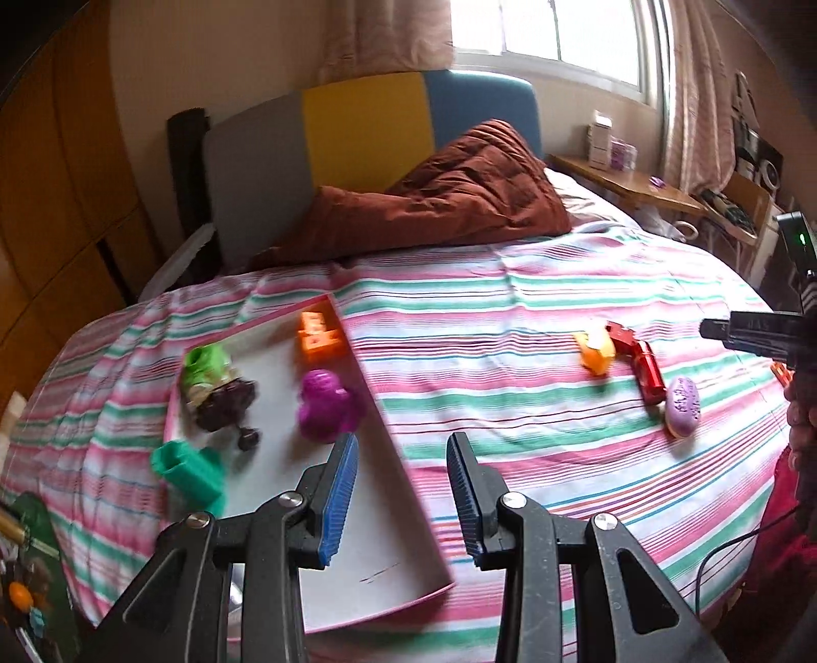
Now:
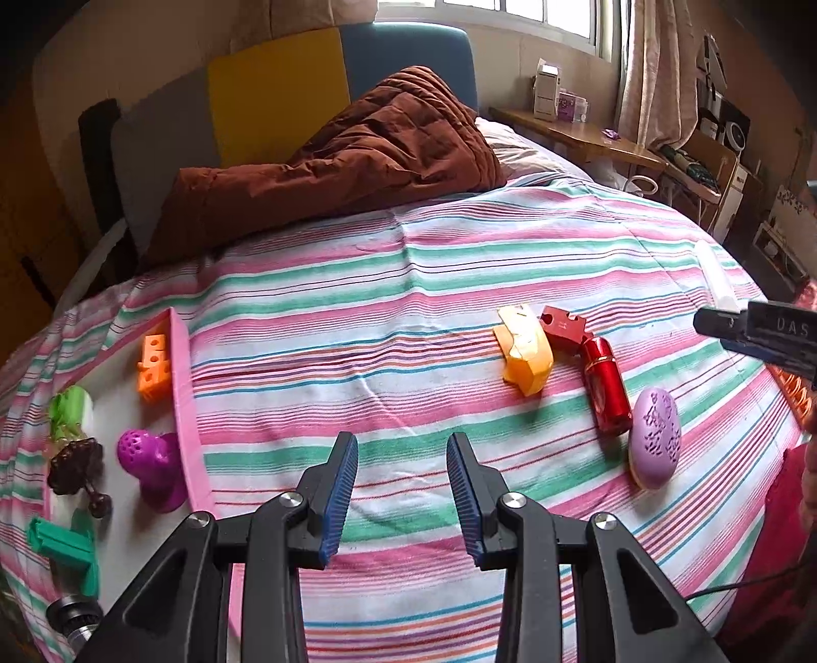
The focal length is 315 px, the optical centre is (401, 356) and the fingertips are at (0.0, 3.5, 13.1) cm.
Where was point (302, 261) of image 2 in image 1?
[428, 276]
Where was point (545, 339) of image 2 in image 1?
[609, 339]
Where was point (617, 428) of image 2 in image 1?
[656, 397]
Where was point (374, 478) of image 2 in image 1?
[506, 416]
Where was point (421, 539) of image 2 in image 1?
[540, 454]
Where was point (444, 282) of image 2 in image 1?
[537, 301]
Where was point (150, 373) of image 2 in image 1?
[315, 338]
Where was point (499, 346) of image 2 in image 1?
[577, 345]
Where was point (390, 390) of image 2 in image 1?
[511, 364]
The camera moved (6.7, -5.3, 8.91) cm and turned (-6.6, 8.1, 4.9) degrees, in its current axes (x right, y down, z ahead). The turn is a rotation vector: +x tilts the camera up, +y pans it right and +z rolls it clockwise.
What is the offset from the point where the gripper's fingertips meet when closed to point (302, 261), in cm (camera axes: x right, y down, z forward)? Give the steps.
Same point in image 1: (428, 276)
Lens distortion: too large to triangulate
Estimated depth ≈ 28.8 cm
Right of the camera ≈ -9.8 cm
Down from the camera ≈ -9.3 cm
From the fingertips = (right, down, depth) − fingertips = (-9.8, -9.3, 28.8) − (0.0, 3.5, 13.1) = (-9.8, -12.8, 15.7) cm
Would closing now pinch that exact spot? no
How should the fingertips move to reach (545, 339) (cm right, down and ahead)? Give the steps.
Same point in image 1: (609, 339)
Lens distortion: too large to triangulate
Estimated depth ≈ 19.1 cm
Right of the camera ≈ 9.4 cm
Down from the camera ≈ -1.1 cm
From the fingertips = (right, down, depth) − fingertips = (9.4, -1.1, 19.1) − (0.0, 3.5, 13.1) = (9.4, -4.6, 6.0) cm
Would closing now pinch that exact spot? no
